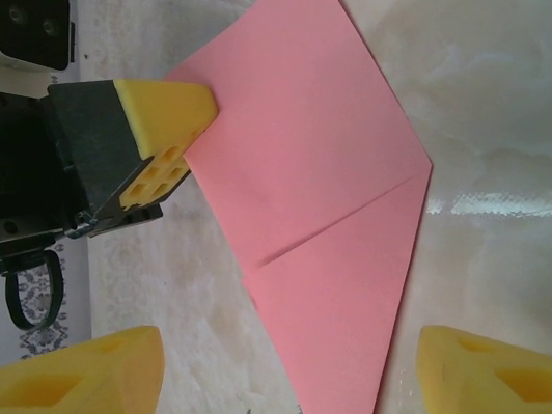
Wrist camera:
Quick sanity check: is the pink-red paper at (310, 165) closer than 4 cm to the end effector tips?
Nope.
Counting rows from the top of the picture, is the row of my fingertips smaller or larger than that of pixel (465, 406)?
Smaller.
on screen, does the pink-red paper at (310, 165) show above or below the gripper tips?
Above.
